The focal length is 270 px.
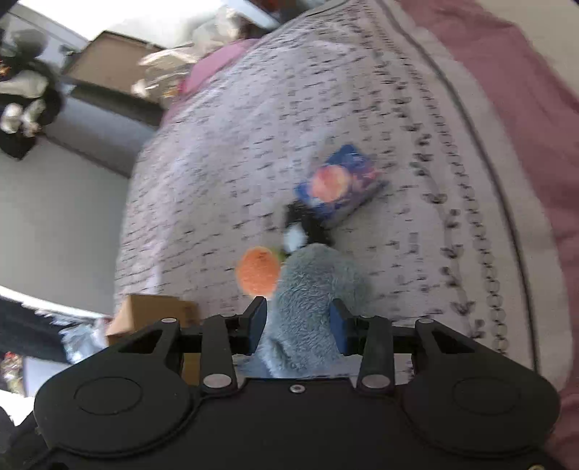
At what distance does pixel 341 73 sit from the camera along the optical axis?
0.296 m

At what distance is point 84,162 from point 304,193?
1.720m

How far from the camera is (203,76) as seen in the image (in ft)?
1.916

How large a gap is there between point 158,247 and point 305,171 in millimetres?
324

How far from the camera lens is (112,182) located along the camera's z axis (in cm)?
140.9

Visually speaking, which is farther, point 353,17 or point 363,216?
point 353,17

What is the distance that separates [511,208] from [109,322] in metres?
1.678

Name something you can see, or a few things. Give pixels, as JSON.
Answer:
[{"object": "blue plush toy", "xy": [318, 286]}]

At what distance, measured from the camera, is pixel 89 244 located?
1.195m

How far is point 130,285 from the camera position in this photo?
1.602ft

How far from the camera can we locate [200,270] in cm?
33.9

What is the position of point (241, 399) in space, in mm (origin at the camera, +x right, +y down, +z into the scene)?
(-12, 35, 51)

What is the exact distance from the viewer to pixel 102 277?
4.022 feet

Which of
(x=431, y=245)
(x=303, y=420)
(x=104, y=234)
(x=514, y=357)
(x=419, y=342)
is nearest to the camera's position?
(x=303, y=420)

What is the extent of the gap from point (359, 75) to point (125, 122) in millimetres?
1348

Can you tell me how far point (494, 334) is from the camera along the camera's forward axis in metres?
0.146

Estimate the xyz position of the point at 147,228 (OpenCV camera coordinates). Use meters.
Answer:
(-0.313, -0.020, 0.501)

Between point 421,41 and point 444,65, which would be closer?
point 444,65
